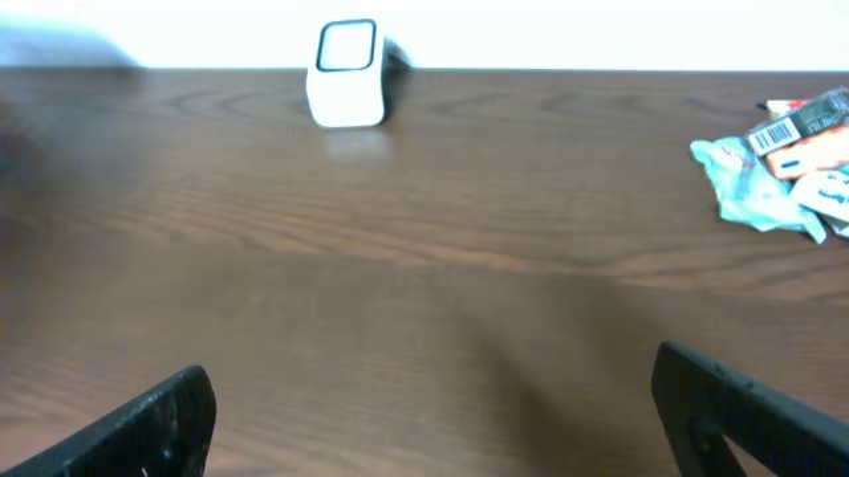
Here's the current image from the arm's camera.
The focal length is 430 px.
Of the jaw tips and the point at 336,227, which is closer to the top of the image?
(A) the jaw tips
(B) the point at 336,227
(B) the point at 336,227
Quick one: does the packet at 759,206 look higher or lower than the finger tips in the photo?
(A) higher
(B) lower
(A) higher
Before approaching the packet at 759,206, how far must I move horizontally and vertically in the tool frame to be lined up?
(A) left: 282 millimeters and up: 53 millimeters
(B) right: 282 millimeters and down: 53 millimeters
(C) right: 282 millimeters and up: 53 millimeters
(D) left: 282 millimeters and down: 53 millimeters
(B) right: 282 millimeters and down: 53 millimeters
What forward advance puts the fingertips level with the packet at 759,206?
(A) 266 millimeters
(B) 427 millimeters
(A) 266 millimeters
